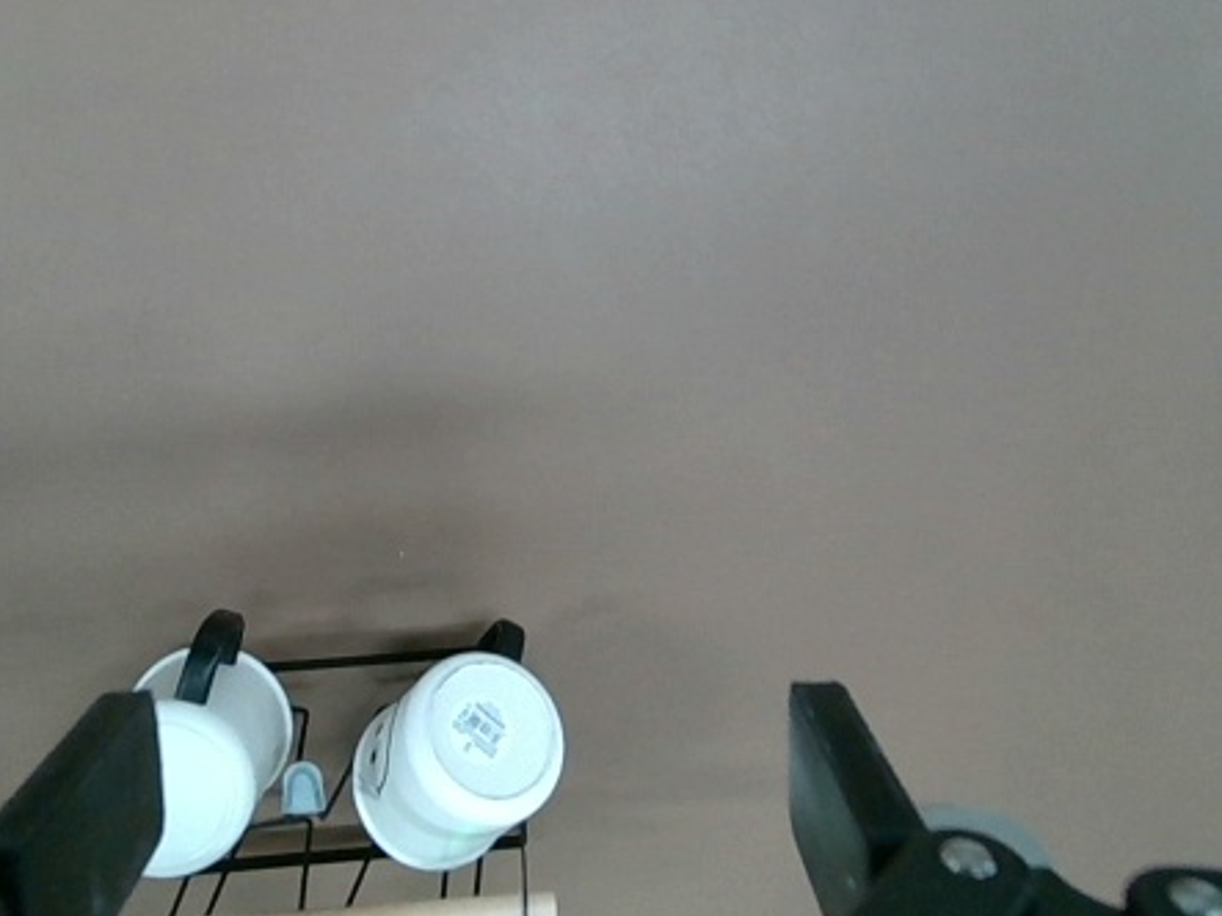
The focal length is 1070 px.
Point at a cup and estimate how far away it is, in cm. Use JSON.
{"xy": [459, 765], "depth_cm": 52.8}
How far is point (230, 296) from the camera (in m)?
0.649
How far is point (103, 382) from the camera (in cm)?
64.9
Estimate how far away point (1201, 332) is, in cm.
69.2
